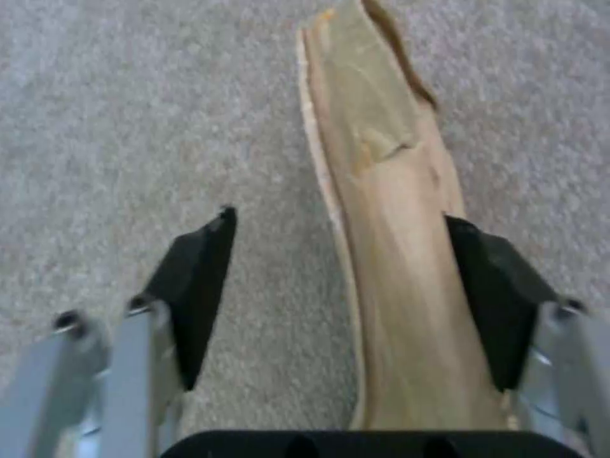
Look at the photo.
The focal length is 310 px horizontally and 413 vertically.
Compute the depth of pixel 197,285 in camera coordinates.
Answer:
8.9 cm.
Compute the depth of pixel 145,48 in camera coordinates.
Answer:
20.2 cm.
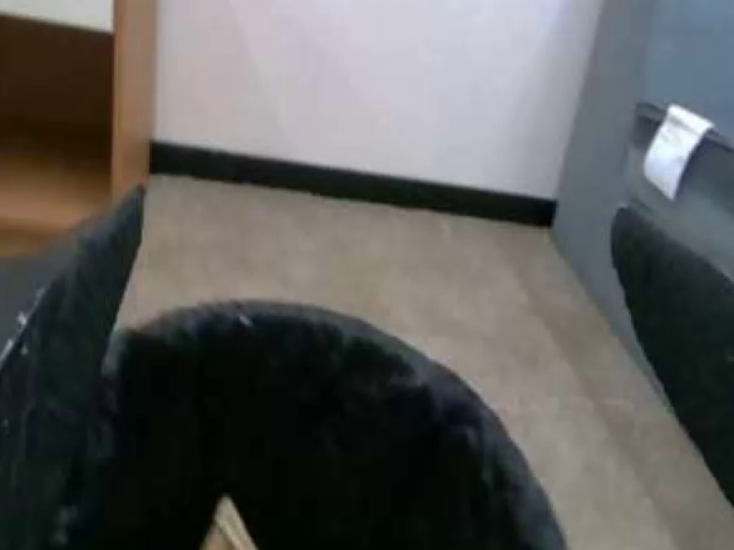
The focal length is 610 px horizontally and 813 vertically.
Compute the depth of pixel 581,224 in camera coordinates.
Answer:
119.2 cm.
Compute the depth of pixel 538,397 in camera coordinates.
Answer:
89.1 cm.
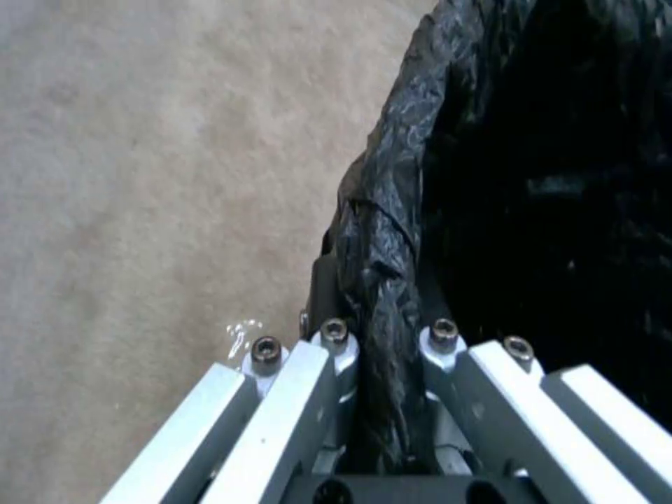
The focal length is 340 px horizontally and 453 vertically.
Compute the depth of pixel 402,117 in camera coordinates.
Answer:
12.3 cm.
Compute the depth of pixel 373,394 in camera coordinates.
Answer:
9.3 cm.
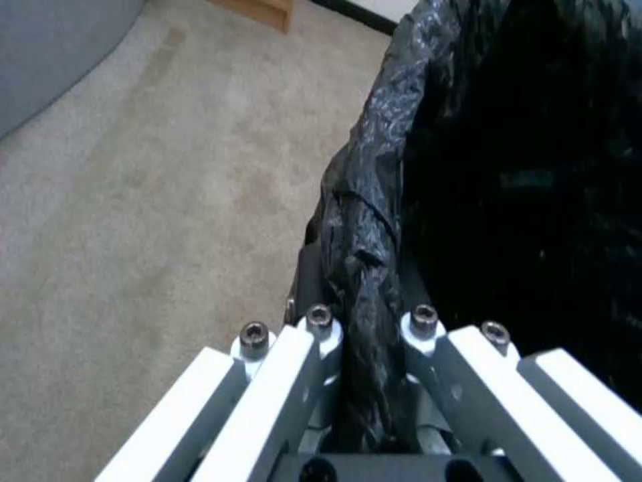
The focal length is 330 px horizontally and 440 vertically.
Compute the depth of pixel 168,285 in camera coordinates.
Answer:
50.6 cm.
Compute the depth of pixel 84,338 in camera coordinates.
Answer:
43.0 cm.
